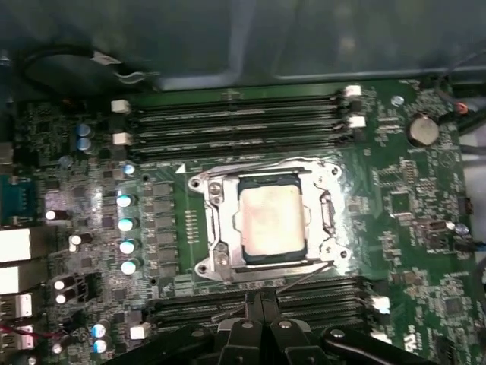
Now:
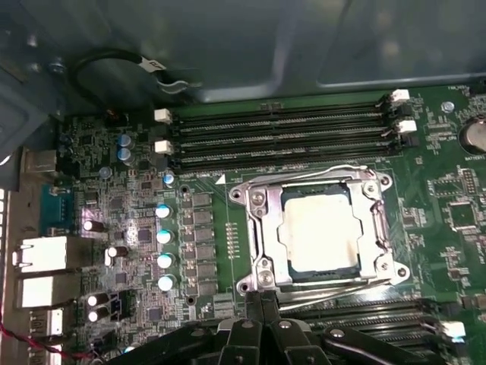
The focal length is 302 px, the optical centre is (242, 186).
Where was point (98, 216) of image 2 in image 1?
[61, 204]
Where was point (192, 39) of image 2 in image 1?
[145, 36]
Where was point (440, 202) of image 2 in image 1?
[382, 191]
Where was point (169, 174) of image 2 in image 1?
[129, 165]
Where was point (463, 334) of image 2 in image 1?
[388, 306]
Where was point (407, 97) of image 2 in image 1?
[358, 93]
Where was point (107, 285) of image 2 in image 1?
[73, 269]
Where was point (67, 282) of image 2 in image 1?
[33, 268]
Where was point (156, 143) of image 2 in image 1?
[115, 135]
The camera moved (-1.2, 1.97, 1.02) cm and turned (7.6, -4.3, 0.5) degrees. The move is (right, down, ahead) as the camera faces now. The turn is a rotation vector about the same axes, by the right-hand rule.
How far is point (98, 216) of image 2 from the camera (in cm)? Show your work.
Same point in image 1: (61, 204)
Lens distortion: small
Corrected for the turn = (61, 204) rotated by (-7.6, 4.3, -0.5) degrees = (88, 245)
Parallax in y = 245 - 216 = 29 px
Pixels from centre = 245 - 186 = 59 px
Depth = (focal length * move down - pixels from centre * move ahead) / parallax = (302 * 1.97 - 59 * 1.02) / 29 = (594.94 - 60.18) / 29 = 534.76 / 29 = 18.4 cm
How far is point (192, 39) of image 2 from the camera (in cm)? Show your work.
Same point in image 1: (145, 36)
Lens distortion: small
Corrected for the turn = (145, 36) rotated by (-7.6, 4.3, -0.5) degrees = (173, 86)
Parallax in y = 86 - 39 = 47 px
Pixels from centre = 86 - 186 = -100 px
Depth = (focal length * move down - pixels from centre * move ahead) / parallax = (302 * 1.97 - (-100) * 1.02) / 47 = (594.94 - (-102)) / 47 = 696.94 / 47 = 14.8 cm
